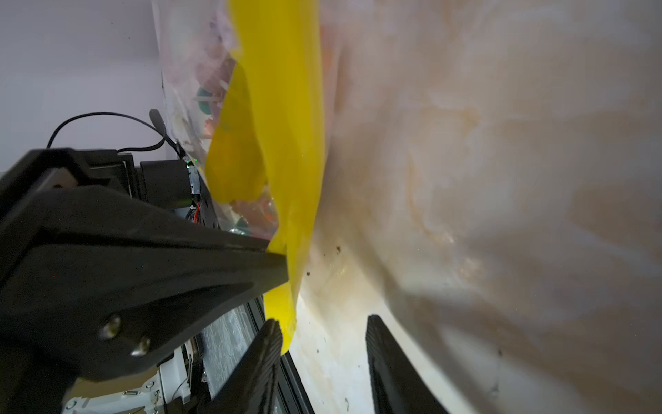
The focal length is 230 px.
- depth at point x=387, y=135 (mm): 93
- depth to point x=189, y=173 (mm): 321
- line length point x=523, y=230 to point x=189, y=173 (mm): 355
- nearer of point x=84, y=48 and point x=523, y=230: point x=523, y=230
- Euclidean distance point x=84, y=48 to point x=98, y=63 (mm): 25
